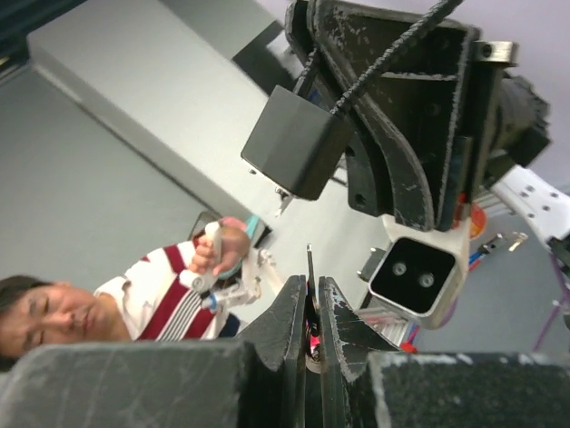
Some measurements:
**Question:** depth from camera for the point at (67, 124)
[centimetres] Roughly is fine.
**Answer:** 282 centimetres

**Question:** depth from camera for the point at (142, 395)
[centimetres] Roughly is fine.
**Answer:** 3 centimetres

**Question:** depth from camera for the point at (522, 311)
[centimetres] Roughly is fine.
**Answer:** 59 centimetres

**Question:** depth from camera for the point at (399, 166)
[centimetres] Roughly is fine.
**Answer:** 19 centimetres

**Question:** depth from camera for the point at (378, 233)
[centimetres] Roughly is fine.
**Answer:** 306 centimetres

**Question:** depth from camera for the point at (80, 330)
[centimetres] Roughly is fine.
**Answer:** 88 centimetres

